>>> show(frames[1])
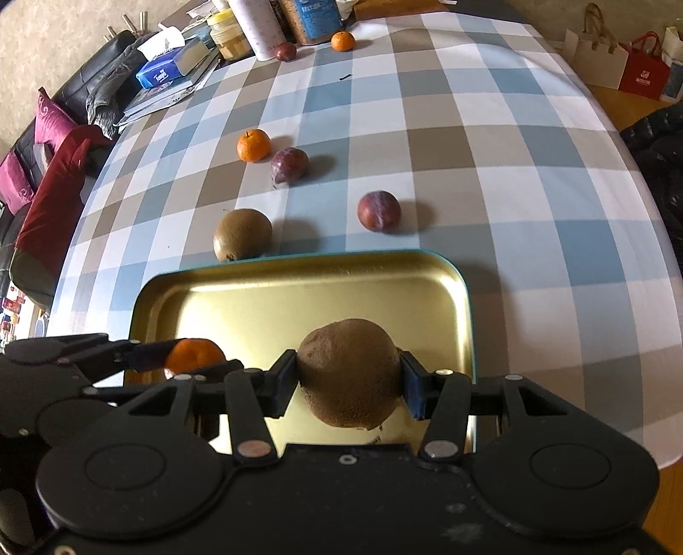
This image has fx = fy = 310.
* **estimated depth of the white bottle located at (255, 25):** 0.397 m.
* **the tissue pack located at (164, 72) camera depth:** 0.498 m.
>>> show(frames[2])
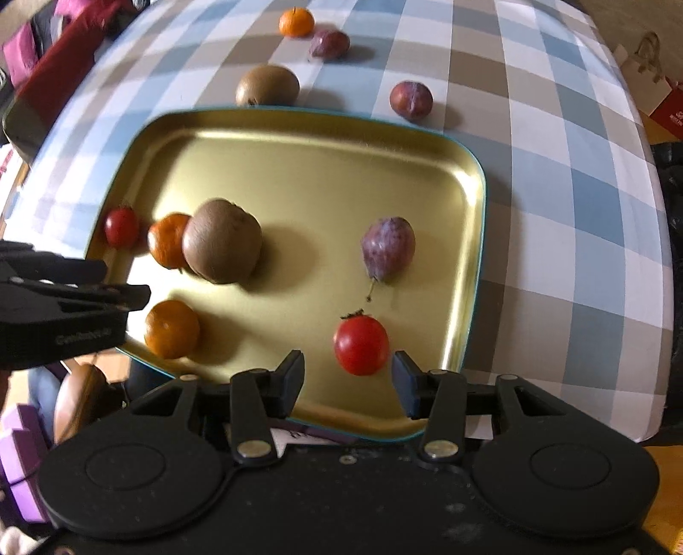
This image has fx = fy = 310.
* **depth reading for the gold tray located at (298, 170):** 0.241 m.
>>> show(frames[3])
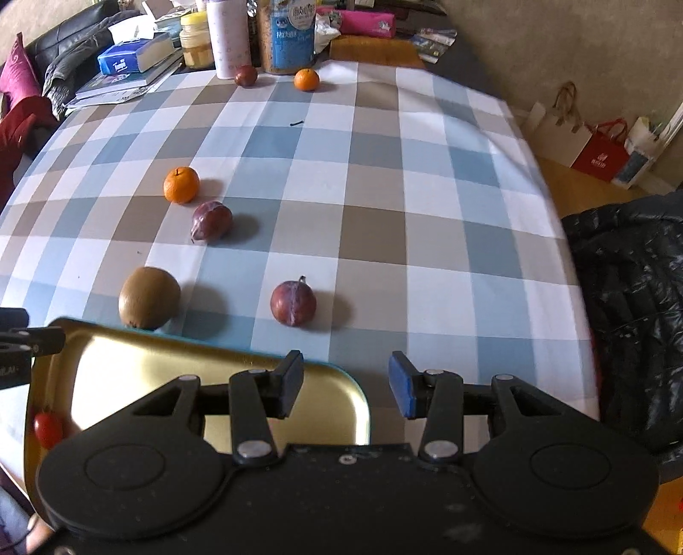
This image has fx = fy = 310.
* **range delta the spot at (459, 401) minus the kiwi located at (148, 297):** -0.134 m.
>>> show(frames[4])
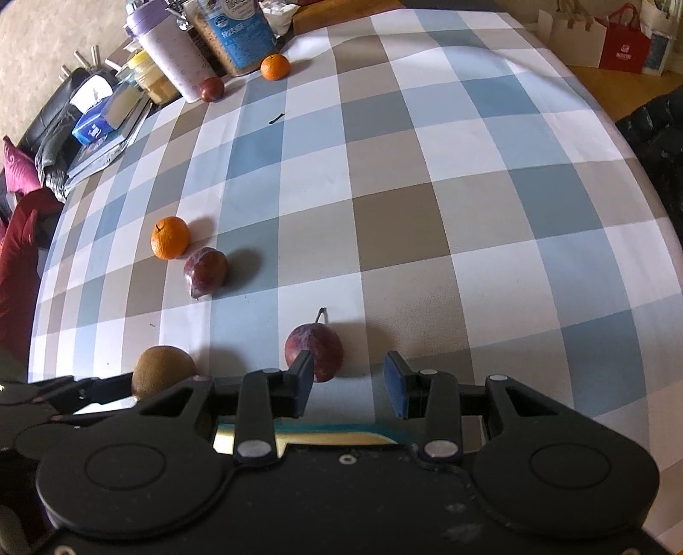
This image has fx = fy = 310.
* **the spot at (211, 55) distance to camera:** 0.357 m.
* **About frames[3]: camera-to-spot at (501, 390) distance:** 0.079 m.
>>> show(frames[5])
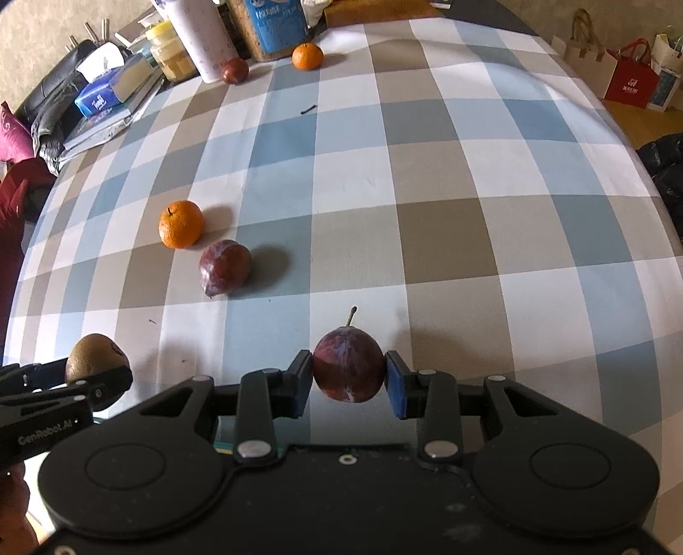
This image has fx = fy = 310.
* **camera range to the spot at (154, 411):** 0.067 m.
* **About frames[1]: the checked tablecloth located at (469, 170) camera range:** 0.279 m.
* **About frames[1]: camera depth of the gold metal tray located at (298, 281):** 0.270 m.
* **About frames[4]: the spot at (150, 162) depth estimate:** 0.368 m.
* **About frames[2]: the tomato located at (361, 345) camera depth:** 0.181 m.
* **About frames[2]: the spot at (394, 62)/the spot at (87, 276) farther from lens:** The spot at (394, 62).
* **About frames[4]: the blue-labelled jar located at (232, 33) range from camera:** 0.307 m.
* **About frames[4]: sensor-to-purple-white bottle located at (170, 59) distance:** 0.315 m.
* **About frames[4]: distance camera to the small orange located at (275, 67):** 0.328 m.
